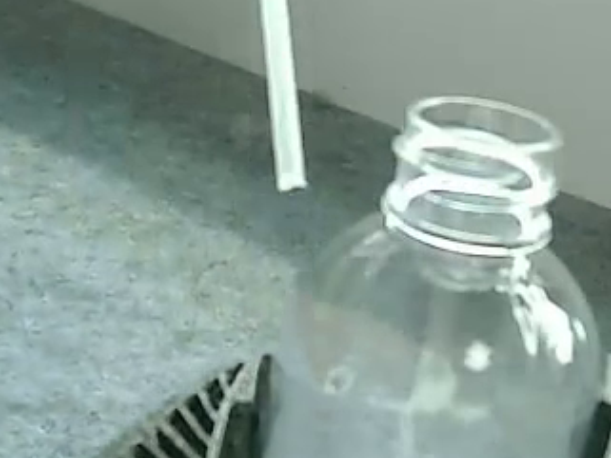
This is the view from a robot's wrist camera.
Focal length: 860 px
In terms of distance to the camera, between the point at (73, 396) and the point at (320, 151) the larger belongs to the point at (320, 151).
Of the point at (231, 424) and the point at (29, 337), the lower depth value goes to the point at (231, 424).
The point at (44, 255) has a depth from the camera of 0.362 meters.
The point at (334, 447) is at a depth of 0.111 meters.
The point at (134, 341) sits 0.326 meters from the camera.
